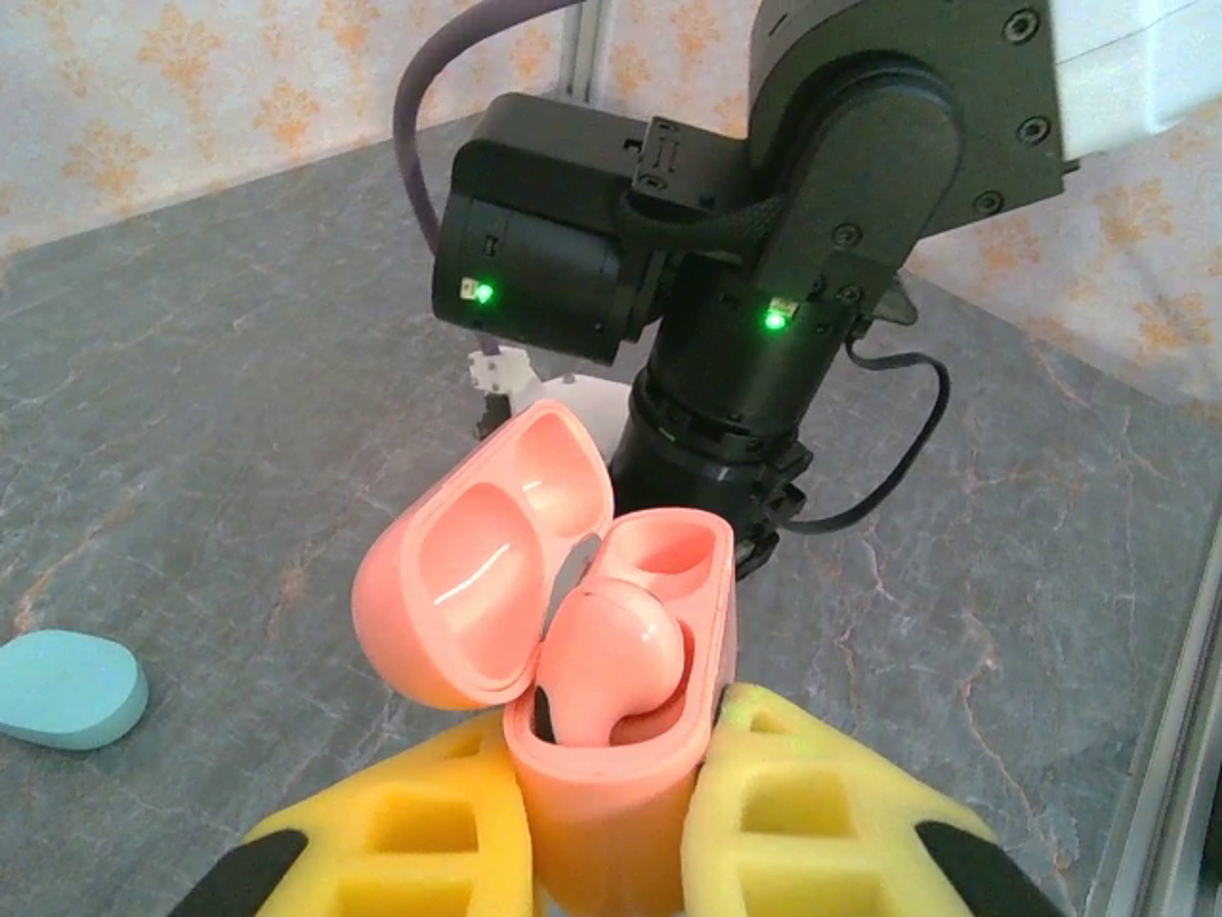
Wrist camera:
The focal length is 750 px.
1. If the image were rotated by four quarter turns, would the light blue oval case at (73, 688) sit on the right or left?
left
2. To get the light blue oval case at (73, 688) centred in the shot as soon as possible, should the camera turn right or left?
left
